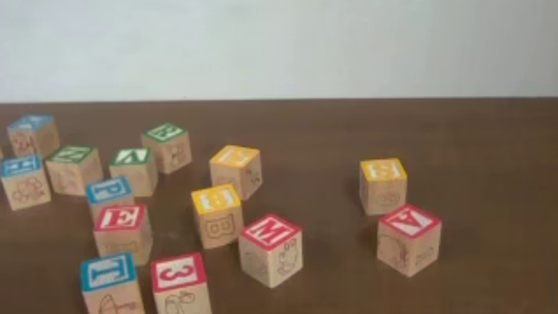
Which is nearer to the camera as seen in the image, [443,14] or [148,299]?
[148,299]

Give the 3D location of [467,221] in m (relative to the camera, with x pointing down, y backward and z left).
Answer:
(0.048, -0.412, -0.140)

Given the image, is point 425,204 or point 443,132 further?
point 443,132

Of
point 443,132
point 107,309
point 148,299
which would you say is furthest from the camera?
point 443,132

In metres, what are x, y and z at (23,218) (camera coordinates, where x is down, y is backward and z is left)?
(0.048, -0.450, 0.197)

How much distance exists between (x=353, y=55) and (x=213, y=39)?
14.9 centimetres

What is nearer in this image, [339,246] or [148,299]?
[148,299]

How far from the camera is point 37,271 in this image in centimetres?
39.2

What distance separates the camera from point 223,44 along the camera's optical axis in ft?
1.997

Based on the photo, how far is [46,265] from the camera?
1.303 ft

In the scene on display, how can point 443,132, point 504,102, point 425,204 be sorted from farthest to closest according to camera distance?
point 504,102 > point 443,132 > point 425,204

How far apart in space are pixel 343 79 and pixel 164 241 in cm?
29.3

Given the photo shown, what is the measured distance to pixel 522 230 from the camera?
40.0 centimetres

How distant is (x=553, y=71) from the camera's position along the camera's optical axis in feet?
1.954

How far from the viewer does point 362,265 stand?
37.7 cm

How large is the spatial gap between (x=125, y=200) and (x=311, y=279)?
147mm

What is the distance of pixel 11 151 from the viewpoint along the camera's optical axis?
0.553 m

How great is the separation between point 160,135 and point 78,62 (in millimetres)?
195

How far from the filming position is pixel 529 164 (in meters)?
0.483

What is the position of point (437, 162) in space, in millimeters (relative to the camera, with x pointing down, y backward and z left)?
(5, -494, -140)

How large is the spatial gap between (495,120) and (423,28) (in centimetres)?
11.9

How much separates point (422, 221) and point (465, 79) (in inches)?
11.67

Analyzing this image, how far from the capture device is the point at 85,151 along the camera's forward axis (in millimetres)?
476
